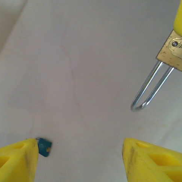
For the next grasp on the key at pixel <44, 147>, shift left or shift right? left
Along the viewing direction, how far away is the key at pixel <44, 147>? 249 mm
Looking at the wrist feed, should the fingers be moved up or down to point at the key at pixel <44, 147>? down
